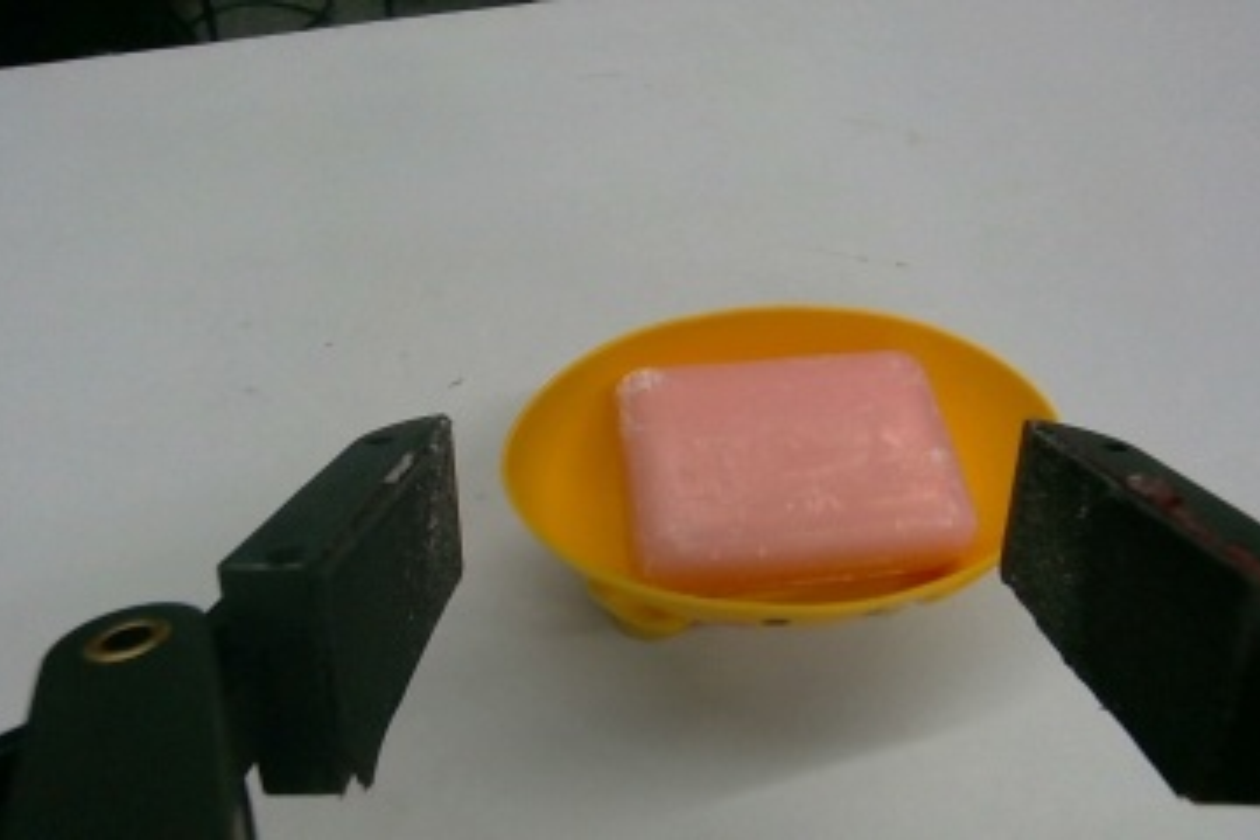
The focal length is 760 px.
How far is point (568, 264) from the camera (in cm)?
26.3
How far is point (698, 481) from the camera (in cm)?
16.3
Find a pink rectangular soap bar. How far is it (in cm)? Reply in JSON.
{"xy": [796, 474], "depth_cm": 16.5}
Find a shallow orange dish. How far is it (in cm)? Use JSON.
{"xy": [561, 453], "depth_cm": 17.9}
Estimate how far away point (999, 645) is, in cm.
20.7
